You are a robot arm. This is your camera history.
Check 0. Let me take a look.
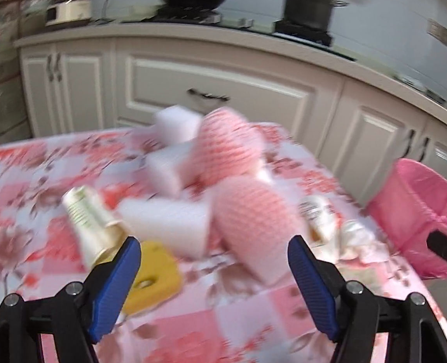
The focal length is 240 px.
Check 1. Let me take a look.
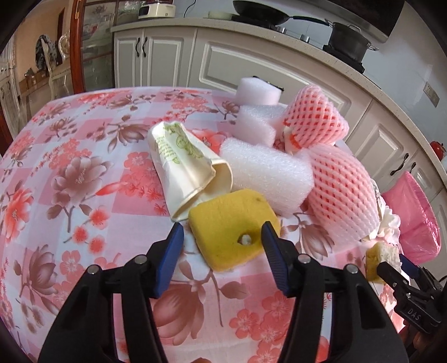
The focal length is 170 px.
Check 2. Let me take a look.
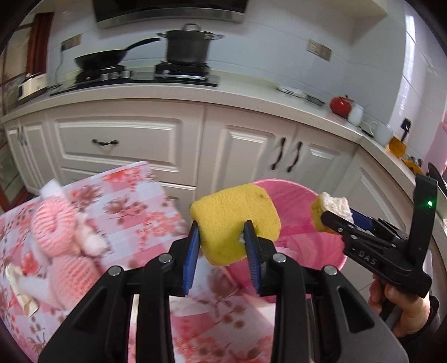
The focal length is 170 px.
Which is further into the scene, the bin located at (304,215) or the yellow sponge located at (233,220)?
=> the bin
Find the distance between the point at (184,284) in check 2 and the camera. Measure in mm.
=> ~66mm
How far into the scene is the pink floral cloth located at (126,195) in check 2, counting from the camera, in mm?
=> ~342mm
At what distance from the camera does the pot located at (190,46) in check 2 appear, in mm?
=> ~510mm
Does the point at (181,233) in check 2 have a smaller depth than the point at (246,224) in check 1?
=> no
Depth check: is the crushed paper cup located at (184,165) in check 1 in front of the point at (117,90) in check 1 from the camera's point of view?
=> yes
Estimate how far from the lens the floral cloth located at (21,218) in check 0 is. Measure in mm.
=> ~227mm
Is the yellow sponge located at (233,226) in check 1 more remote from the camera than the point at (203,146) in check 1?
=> no
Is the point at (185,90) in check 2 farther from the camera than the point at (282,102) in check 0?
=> no
